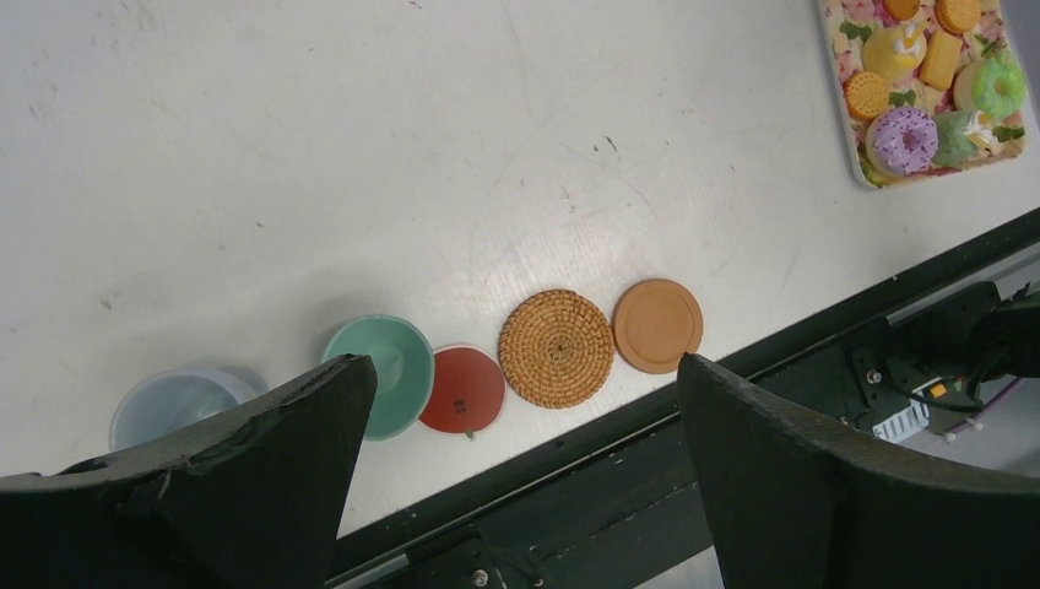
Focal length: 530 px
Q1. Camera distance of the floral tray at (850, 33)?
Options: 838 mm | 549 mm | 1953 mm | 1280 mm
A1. 549 mm

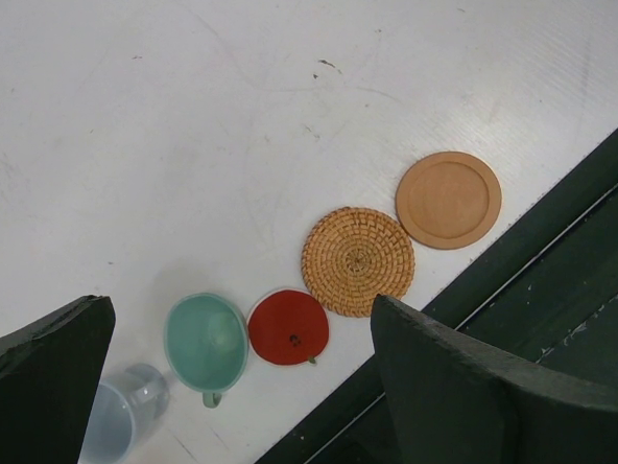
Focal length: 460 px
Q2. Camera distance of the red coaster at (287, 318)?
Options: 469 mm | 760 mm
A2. 469 mm

